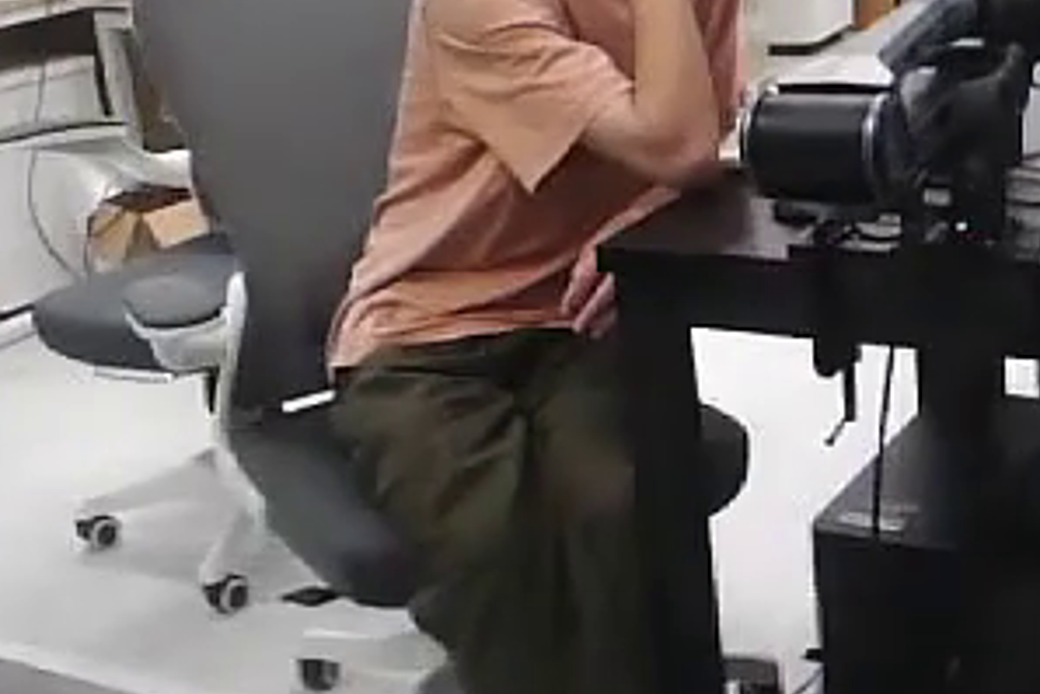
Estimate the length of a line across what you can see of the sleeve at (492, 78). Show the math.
Physical span ≈ 15.5 cm
Edge pixels: (452, 121), (561, 7)
Apparent span = √((561 - 452)² + (121 - 7)²) = 158 px
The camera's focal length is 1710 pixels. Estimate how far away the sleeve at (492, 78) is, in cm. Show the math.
Depth = focal length × physical span / apparent span = 1710 × 15.5 / 158 = 167.8 cm
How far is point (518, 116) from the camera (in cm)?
157.2
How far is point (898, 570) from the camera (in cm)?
164.6
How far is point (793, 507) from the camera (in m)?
2.486
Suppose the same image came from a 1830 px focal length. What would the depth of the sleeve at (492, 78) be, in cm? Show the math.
Depth = focal length × physical span / apparent span = 1830 × 15.5 / 158 = 179.5 cm
